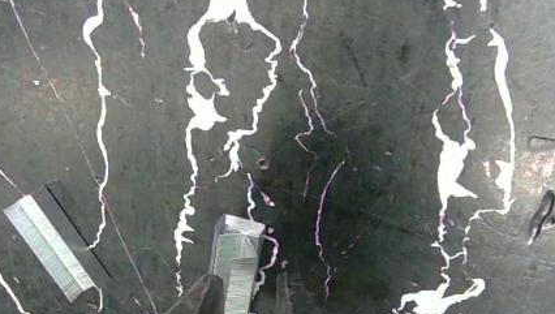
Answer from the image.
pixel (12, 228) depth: 18.0 centimetres
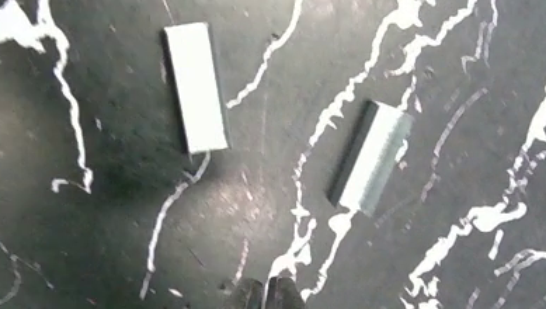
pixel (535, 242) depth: 22.4 centimetres
